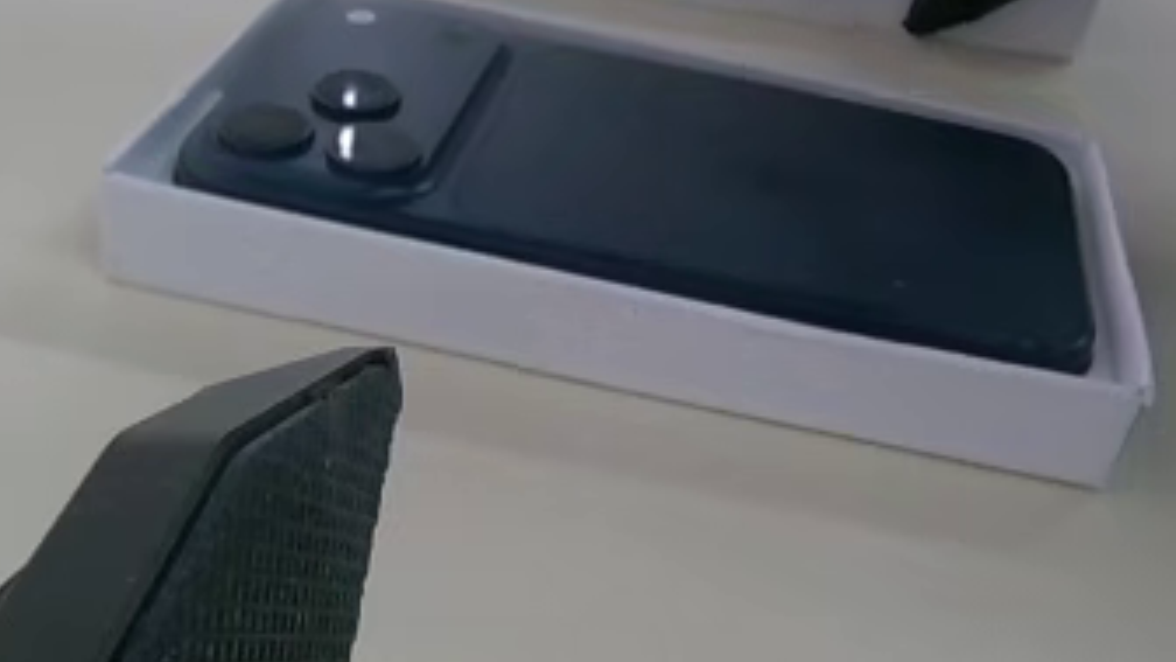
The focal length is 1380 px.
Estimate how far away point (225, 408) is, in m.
0.082
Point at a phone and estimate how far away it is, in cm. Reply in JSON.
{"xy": [386, 113], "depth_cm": 25.0}
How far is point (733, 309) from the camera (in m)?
0.231
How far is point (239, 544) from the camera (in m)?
0.074
